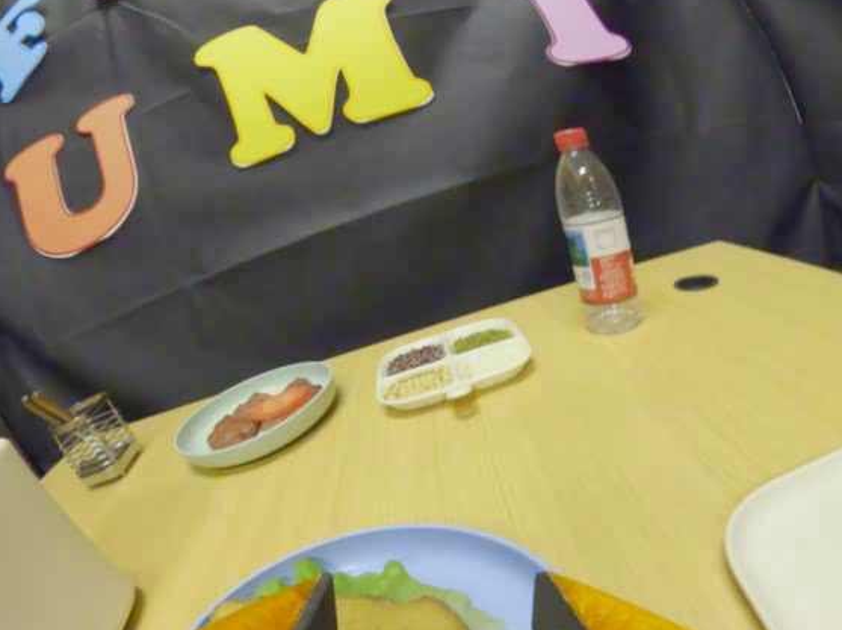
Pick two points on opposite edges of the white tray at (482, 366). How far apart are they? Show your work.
Actual span ≈ 17.3 cm
Edges: (376, 387), (528, 341)
Span in pixels = √((528 - 376)² + (387 - 341)²) = 159 px
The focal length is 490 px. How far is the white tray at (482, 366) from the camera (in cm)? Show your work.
Distance from the camera = focal length × actual span / span in pixels = 490 × 17.3 / 159 = 53.3 cm
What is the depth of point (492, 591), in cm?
20.5
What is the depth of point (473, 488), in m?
0.329
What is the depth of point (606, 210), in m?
0.438
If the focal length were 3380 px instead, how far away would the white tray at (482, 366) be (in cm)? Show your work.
Distance from the camera = focal length × actual span / span in pixels = 3380 × 17.3 / 159 = 367.8 cm
